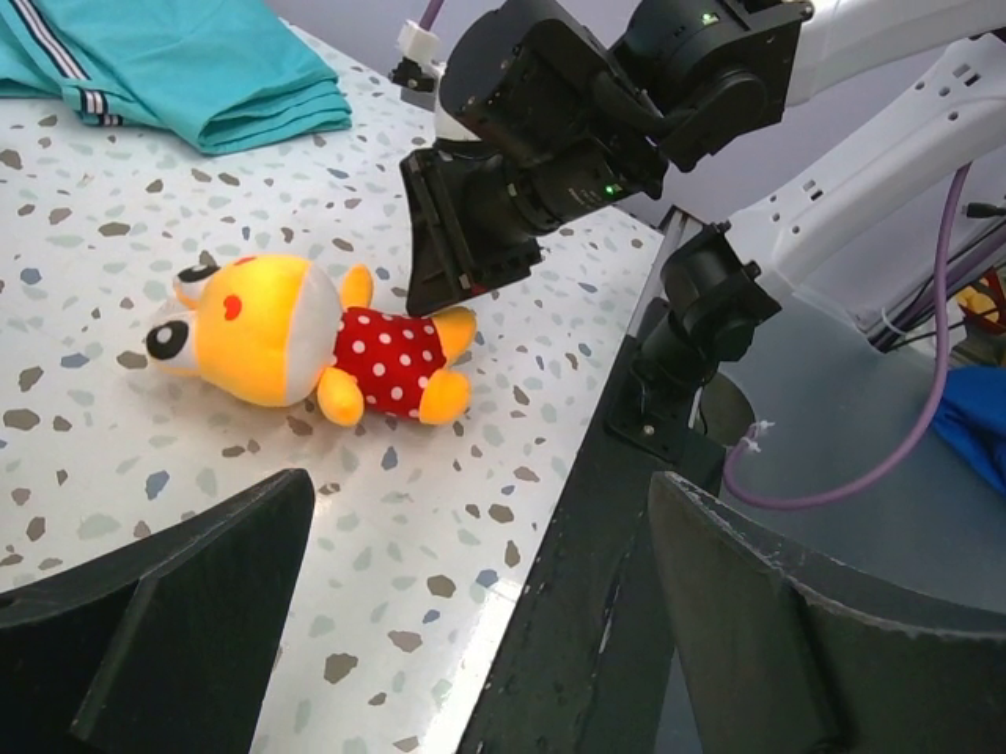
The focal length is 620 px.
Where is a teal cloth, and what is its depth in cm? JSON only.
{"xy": [214, 71], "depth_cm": 56.8}
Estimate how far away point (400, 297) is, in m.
0.535
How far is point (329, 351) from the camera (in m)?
0.398
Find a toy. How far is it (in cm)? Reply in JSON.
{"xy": [268, 330], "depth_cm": 35.9}
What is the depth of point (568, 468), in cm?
48.7
